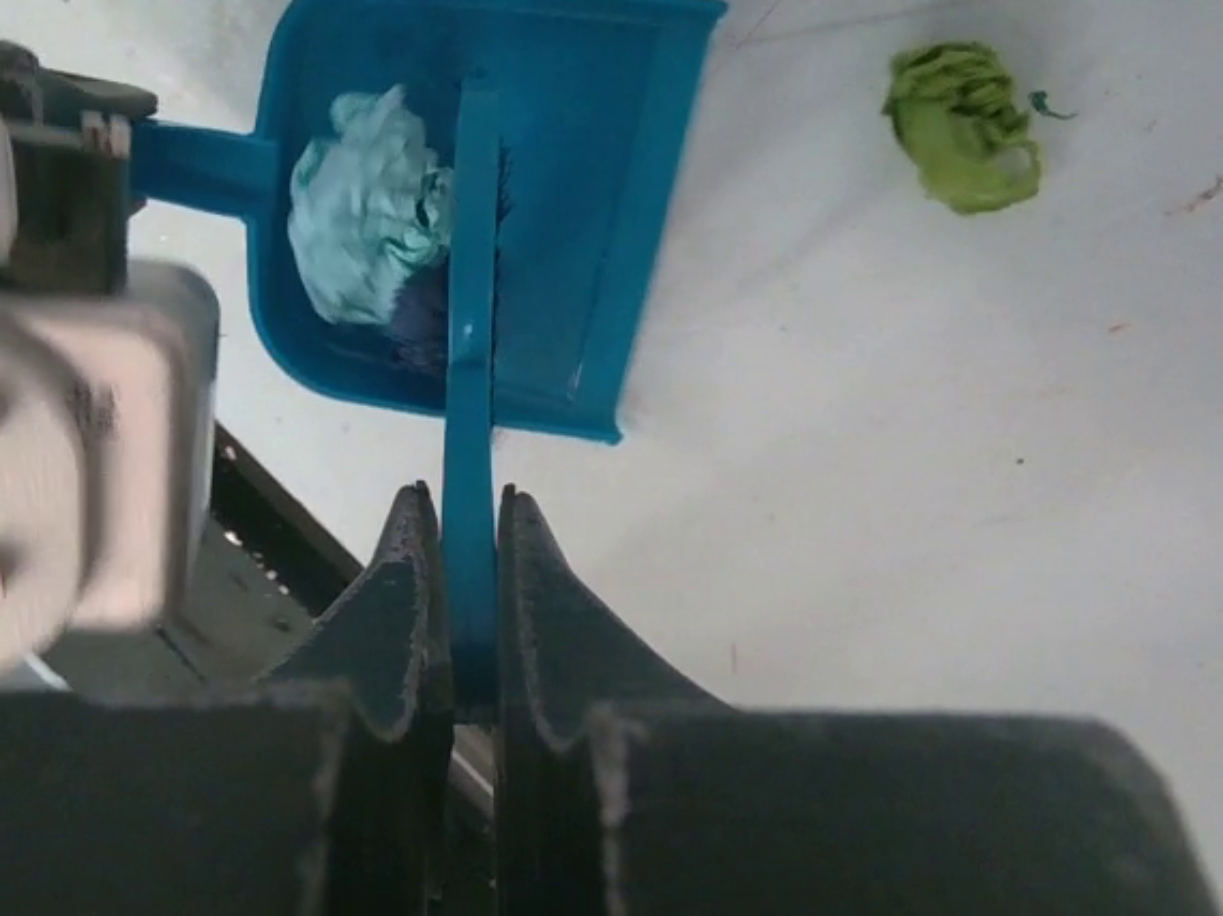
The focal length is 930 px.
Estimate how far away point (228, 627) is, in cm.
35.8
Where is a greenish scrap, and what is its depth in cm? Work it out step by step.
Pixel: (955, 116)
Edge pixels: (927, 48), (998, 209)
Apparent size = sqrt((998 - 927)^2 + (209 - 48)^2) = 176 px
Physical size: about 4.5 cm
Distance = focal length * physical size / apparent size = 930 * 4.5 / 176 = 23.8 cm
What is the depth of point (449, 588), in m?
0.101
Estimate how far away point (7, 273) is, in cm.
9.2
